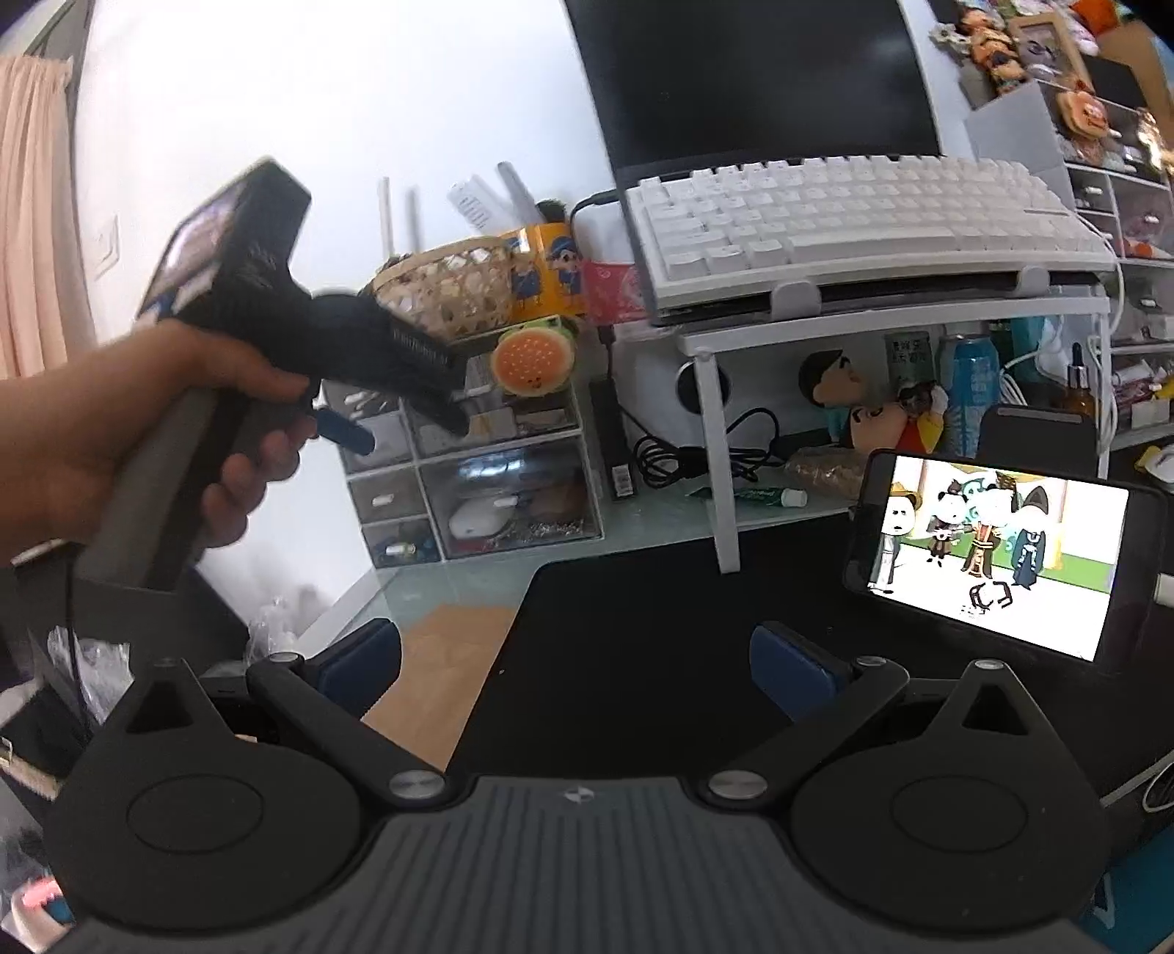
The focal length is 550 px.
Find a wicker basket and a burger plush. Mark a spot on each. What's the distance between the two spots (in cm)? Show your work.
Wicker basket: pixel (450, 289), depth ≈ 38.0 cm
Burger plush: pixel (532, 362), depth ≈ 38.3 cm
Gap across the image ≈ 8.7 cm
Depth gap = 38.3 - 38.0 = 0.3 cm
Straight-line distance = √(gap across the image² + depth gap²) = √(8.7² + 0.3²) = 8.7 cm
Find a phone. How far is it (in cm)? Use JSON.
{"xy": [1041, 551], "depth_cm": 16.9}
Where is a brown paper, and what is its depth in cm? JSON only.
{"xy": [450, 650], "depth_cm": 32.1}
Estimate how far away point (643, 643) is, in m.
0.286
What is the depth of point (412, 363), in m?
0.242
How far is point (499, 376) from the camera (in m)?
0.393
